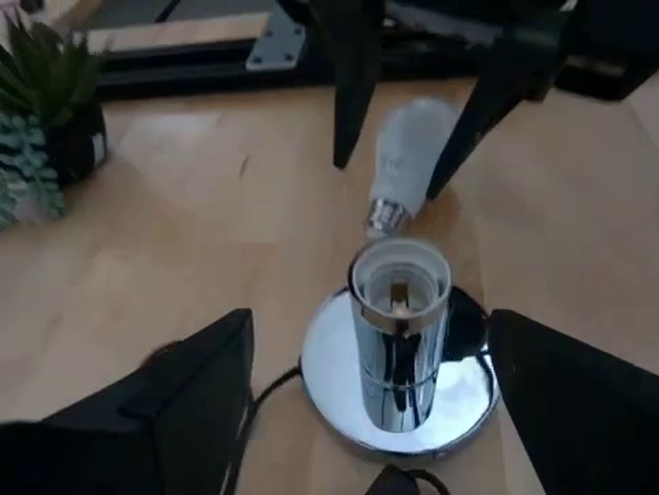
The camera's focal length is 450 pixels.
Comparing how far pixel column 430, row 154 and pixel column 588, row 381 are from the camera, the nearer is pixel column 588, row 381.
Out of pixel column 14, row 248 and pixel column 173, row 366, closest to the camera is pixel column 173, row 366.
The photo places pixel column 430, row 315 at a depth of 147 mm.
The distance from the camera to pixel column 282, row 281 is 272 mm.
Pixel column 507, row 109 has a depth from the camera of 203 mm.
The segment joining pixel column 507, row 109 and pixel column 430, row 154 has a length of 54 mm.
